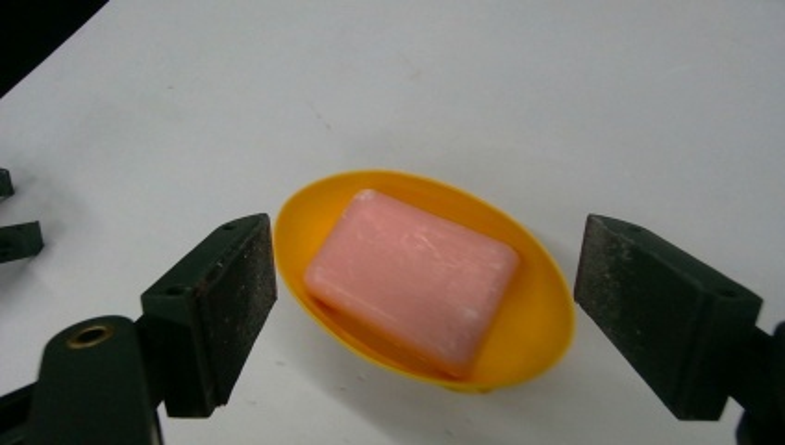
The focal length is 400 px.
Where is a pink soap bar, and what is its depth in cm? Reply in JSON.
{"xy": [408, 271], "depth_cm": 15.7}
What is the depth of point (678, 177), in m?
0.208
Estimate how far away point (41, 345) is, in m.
0.241
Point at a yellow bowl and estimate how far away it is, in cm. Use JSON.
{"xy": [530, 334], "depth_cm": 14.9}
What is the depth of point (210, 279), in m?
0.071
